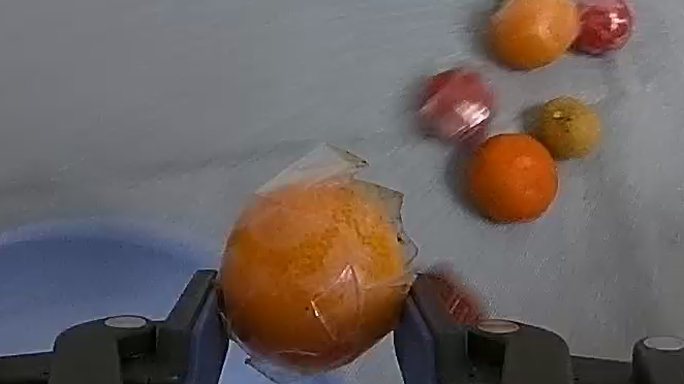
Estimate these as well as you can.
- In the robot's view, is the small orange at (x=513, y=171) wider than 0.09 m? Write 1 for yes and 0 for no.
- 0
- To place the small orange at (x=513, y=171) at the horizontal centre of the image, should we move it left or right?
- Left
